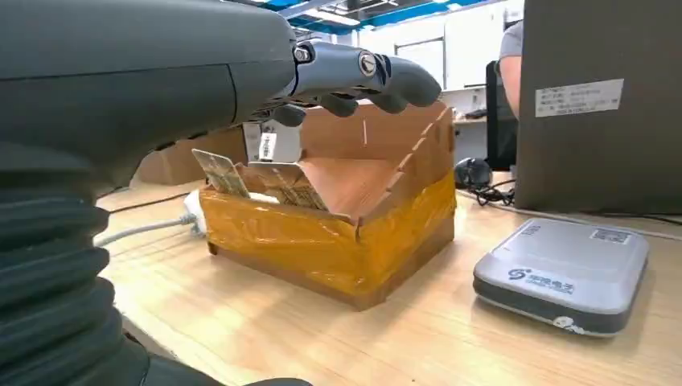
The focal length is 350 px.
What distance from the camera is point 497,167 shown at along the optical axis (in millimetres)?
1156

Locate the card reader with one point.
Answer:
[566,274]

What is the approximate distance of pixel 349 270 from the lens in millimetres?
255

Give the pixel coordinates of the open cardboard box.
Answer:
[338,218]

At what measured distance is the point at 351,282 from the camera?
0.256m

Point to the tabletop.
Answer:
(322, 338)
